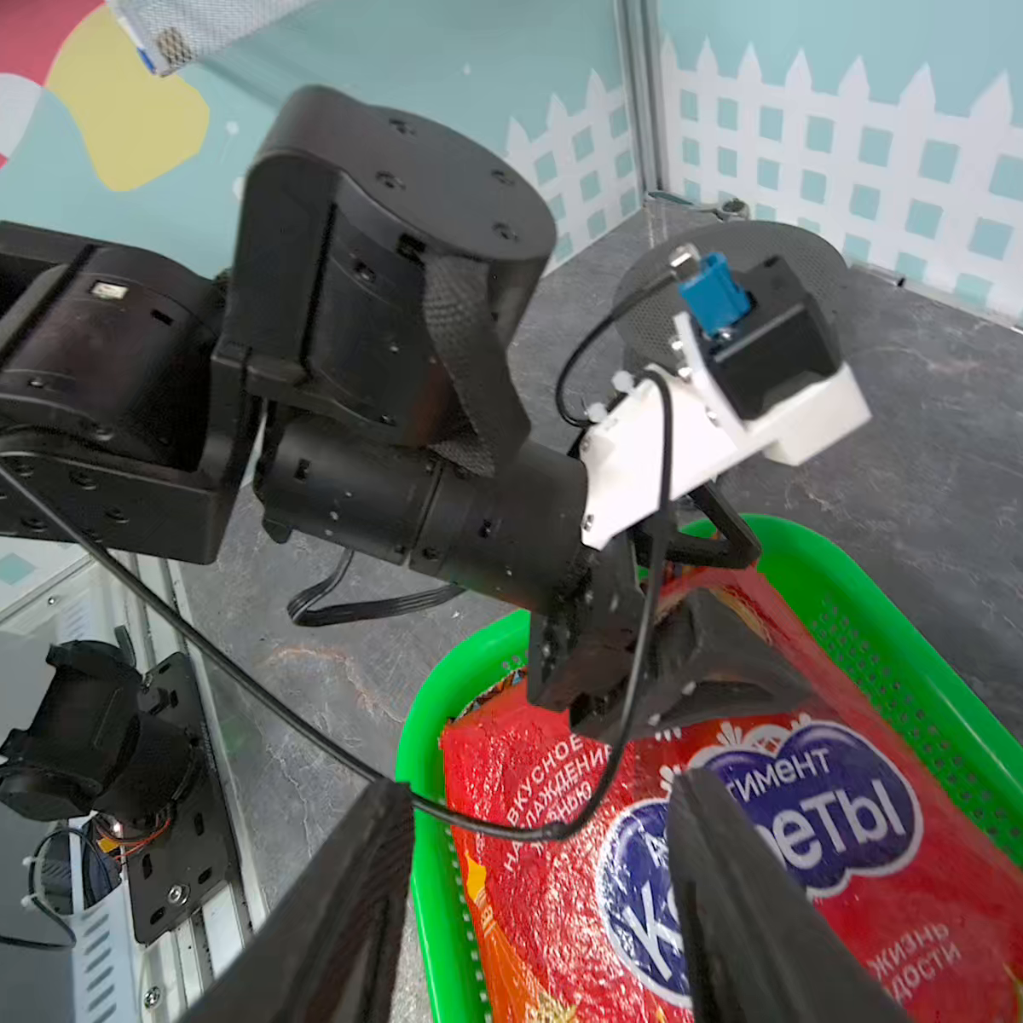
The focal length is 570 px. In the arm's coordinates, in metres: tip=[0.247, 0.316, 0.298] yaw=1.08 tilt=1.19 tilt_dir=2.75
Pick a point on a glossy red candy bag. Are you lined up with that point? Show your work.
Glossy red candy bag: at (924, 900)
Going straight down, the gripper lands at: (646, 940)
Offset right in the picture ~ 0.096 m
Offset up in the picture ~ 0.008 m
Picture right, in the arm's axes = (cos(yaw), sin(yaw)) = (cos(1.08), sin(1.08)) = (0.471, 0.882)
Picture up, in the arm's axes = (-sin(yaw), cos(yaw)) = (-0.882, 0.471)
Move = offset right * picture right + offset up * picture up = 0.096 * (0.471, 0.882) + 0.008 * (-0.882, 0.471) = (0.038, 0.088) m
New position = tip + move = (0.247, 0.316) + (0.038, 0.088) = (0.285, 0.404) m
Distance to move = sqrt(0.038**2 + 0.088**2) = 0.096 m
Lined up (within 0.02 m)? 0.096 >= 0.02, so no
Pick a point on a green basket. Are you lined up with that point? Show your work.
Green basket: at (981, 765)
Going straight down, the gripper lands at: (646, 940)
Offset right in the picture ~ 0.147 m
Offset up in the picture ~ 0.058 m
Picture right, in the arm's axes = (cos(yaw), sin(yaw)) = (cos(1.08), sin(1.08)) = (0.471, 0.882)
Picture up, in the arm's axes = (-sin(yaw), cos(yaw)) = (-0.882, 0.471)
Move = offset right * picture right + offset up * picture up = 0.147 * (0.471, 0.882) + 0.058 * (-0.882, 0.471) = (0.018, 0.157) m
New position = tip + move = (0.247, 0.316) + (0.018, 0.157) = (0.265, 0.473) m
Distance to move = sqrt(0.018**2 + 0.157**2) = 0.158 m
Lined up (within 0.02 m)? 0.158 >= 0.02, so no
